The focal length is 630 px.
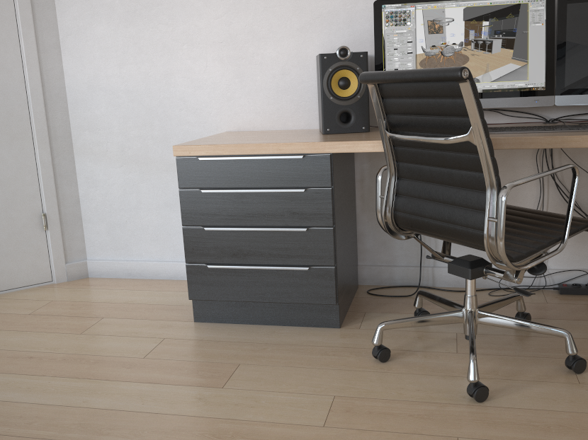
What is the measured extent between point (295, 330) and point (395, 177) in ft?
2.50

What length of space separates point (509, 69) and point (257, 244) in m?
1.23

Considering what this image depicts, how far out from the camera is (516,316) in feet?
7.93

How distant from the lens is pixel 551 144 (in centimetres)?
212

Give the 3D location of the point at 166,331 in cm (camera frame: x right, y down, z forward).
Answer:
(-52, 45, 258)

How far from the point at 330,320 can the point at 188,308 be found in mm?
689

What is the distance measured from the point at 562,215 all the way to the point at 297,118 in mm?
1280

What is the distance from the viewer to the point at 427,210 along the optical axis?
206 centimetres

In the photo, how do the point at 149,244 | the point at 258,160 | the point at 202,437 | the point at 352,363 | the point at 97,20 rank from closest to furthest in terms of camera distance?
1. the point at 202,437
2. the point at 352,363
3. the point at 258,160
4. the point at 97,20
5. the point at 149,244

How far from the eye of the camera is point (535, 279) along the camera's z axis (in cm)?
280

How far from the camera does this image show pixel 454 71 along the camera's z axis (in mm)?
1687

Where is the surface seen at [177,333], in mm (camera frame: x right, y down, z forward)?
(-469, 458, 2548)

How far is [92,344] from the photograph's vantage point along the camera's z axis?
2484 mm

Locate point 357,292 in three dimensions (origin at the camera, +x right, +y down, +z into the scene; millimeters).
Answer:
(294, 336, 2907)

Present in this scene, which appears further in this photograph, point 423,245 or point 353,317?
point 353,317

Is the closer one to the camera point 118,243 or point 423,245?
point 423,245

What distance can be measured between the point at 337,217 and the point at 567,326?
977 mm

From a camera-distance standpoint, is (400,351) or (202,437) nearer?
(202,437)

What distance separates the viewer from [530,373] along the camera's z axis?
80.5 inches

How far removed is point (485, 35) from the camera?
251cm

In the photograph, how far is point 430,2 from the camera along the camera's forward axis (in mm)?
2529

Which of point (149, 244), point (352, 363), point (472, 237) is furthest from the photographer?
point (149, 244)

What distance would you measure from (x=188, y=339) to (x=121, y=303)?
59 cm
